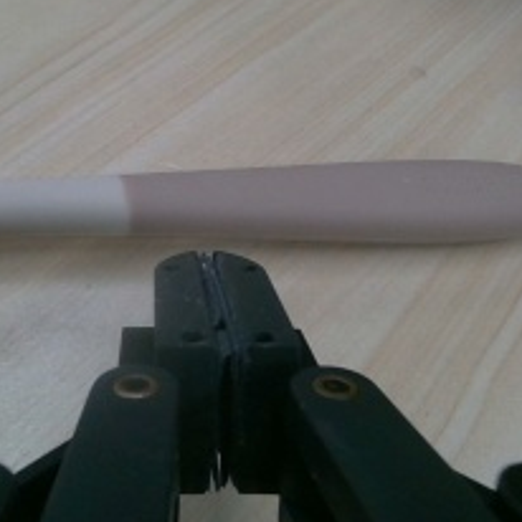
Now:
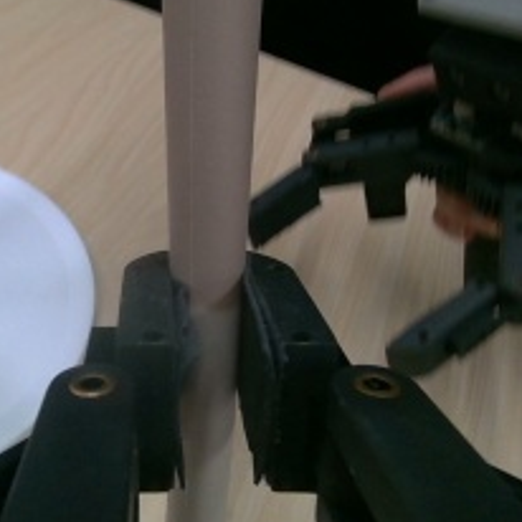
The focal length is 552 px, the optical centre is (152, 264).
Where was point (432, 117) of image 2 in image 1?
out of view
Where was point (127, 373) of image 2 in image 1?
on the gripper
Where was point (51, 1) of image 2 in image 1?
out of view
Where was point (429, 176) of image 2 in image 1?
moved
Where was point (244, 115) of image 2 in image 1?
moved
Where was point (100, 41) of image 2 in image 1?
out of view
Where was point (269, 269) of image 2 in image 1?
on the gripper
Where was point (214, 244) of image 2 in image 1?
moved
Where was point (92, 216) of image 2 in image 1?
out of view
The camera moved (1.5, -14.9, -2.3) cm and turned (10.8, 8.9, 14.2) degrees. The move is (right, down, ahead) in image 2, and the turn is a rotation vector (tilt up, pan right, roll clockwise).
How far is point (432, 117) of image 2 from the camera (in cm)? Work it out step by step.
In image 1: out of view, so can't triangulate
Estimated depth ≈ 24.0 cm
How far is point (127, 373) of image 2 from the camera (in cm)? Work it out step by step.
In image 1: it moves with the camera, so can't triangulate
Estimated depth ≈ 7.3 cm
